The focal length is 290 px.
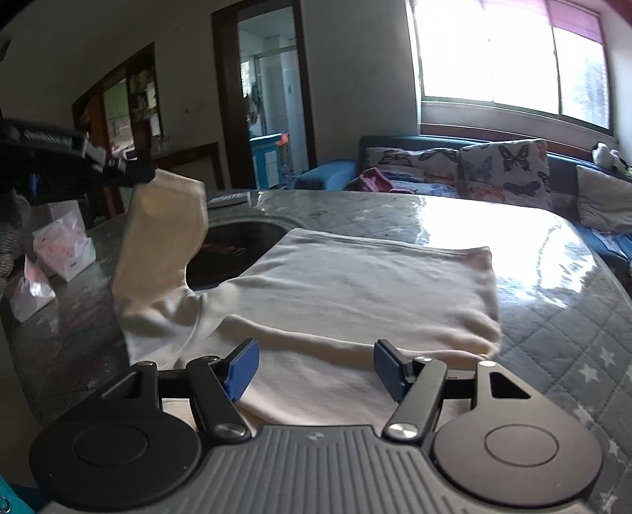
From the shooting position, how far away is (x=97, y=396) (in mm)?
57

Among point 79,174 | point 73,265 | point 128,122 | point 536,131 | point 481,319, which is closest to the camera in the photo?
point 79,174

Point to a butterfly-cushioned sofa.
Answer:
[466,174]

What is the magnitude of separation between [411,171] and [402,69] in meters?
0.80

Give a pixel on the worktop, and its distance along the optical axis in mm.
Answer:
(553, 316), 226 mm

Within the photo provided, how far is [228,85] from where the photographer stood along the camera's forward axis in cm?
214.9

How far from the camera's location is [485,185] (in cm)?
154.2

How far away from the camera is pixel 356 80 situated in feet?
5.85

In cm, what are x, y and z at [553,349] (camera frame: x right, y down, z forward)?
(21.2, 6.7, 19.1)

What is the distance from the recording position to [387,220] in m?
0.48

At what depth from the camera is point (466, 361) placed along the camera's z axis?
0.18 meters

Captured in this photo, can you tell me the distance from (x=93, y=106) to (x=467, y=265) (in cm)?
505.2

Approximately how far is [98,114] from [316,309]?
4881mm

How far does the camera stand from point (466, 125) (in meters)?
2.08

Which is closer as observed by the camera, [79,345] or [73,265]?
[79,345]

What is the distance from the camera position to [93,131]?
3115 millimetres

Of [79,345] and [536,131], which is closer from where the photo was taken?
[79,345]

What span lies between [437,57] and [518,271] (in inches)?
108.34

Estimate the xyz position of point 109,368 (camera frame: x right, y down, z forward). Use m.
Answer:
(-0.200, 0.092, 0.223)
